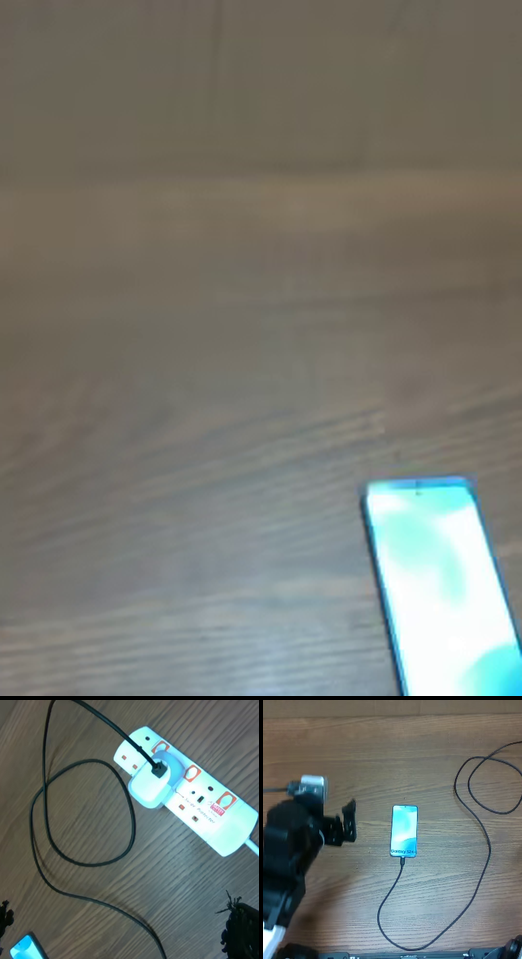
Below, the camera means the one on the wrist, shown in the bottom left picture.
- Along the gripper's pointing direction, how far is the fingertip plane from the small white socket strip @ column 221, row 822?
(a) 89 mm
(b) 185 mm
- (b) 185 mm
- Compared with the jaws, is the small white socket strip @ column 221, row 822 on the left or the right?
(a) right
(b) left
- (a) right
